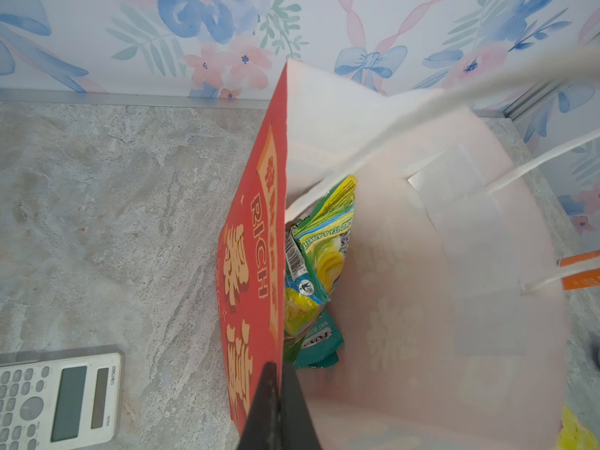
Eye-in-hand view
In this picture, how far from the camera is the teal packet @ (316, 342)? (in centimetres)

28.2

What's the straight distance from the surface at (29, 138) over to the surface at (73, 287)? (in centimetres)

21.5

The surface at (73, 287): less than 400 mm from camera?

yes

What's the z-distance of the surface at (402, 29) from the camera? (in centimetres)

46.1

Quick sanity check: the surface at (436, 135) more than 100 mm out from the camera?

yes

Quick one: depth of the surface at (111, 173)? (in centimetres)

34.2

